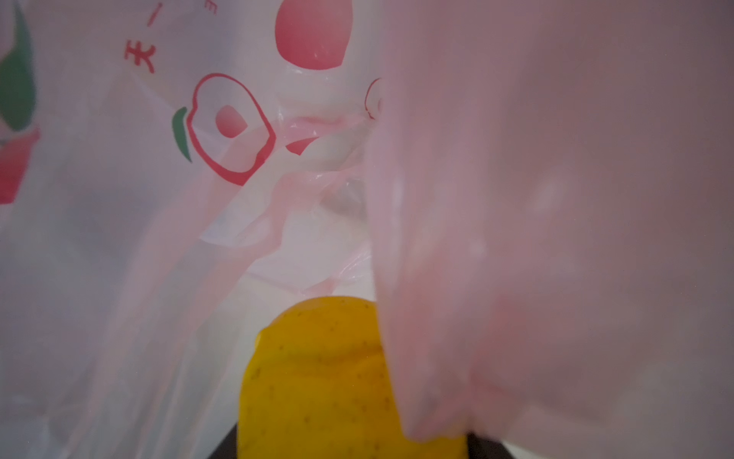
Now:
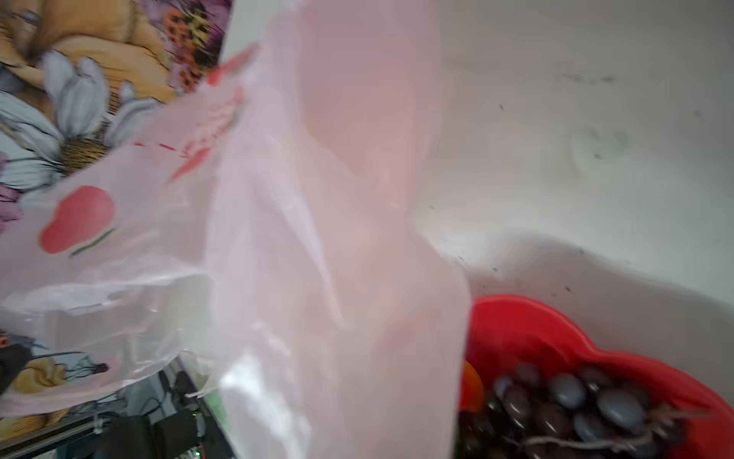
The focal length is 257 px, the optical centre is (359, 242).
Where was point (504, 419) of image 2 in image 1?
on the gripper
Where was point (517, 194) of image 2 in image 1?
out of view
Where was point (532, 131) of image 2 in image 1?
out of view
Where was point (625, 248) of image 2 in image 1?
out of view
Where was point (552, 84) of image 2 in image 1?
out of view
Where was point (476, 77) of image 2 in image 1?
out of view
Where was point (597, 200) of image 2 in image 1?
out of view
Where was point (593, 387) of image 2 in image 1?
out of view
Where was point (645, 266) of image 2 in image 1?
out of view
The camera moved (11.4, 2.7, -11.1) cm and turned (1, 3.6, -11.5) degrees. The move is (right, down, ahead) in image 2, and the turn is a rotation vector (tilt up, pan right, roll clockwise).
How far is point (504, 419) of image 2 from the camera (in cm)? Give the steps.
Match in image 1: it moves with the camera, so can't triangulate
Depth ≈ 8.4 cm
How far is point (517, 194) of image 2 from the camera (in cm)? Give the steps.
Match in image 1: out of view, so can't triangulate
Depth ≈ 22.1 cm
